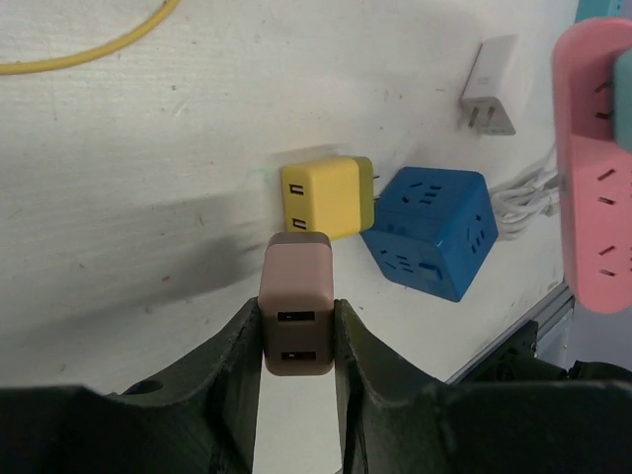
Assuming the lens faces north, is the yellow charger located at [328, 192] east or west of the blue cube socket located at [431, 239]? west
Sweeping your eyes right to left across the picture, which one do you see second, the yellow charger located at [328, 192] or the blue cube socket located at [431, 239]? the yellow charger
